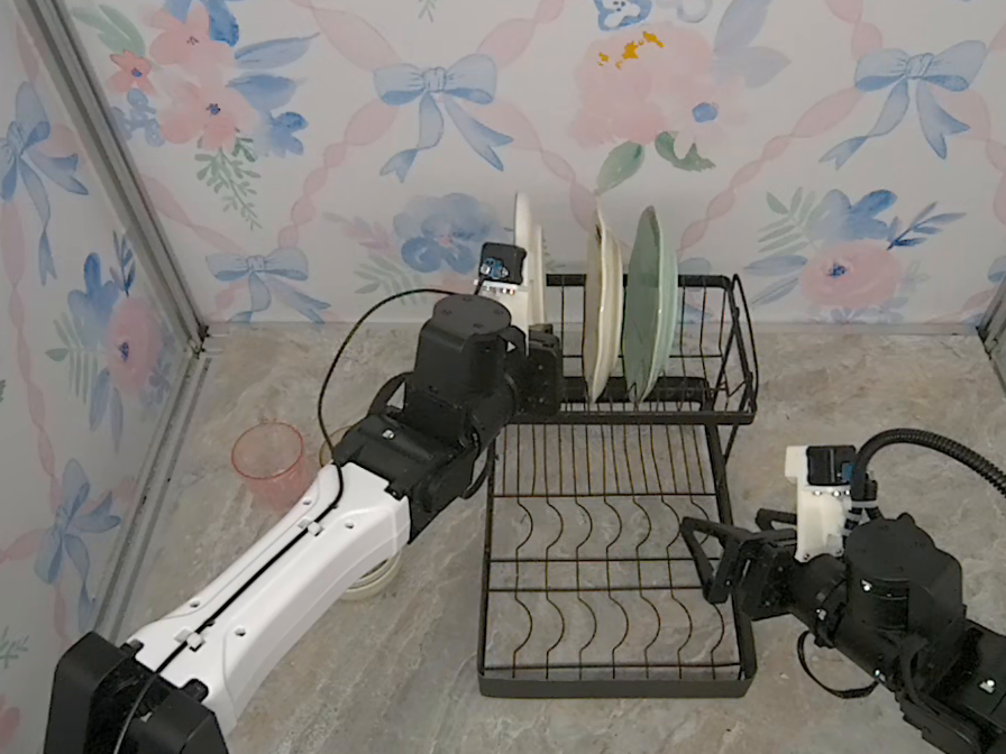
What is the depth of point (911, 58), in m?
0.963
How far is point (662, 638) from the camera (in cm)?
92.1
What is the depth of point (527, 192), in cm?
109.5
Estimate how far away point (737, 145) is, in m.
1.048
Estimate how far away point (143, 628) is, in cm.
45.7
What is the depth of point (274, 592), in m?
0.485
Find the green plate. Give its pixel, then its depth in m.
(650, 351), 0.764 m
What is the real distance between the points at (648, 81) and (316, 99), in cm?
39.4
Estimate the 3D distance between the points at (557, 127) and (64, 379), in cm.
65.0
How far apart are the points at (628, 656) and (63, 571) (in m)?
0.639
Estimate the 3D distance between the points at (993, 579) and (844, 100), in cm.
59.3
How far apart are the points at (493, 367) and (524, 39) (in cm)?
51.9
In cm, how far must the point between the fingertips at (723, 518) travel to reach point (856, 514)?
13.8
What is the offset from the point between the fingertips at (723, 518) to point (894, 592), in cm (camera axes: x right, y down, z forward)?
6.8, 2.3, -20.5
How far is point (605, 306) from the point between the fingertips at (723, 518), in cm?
21.7
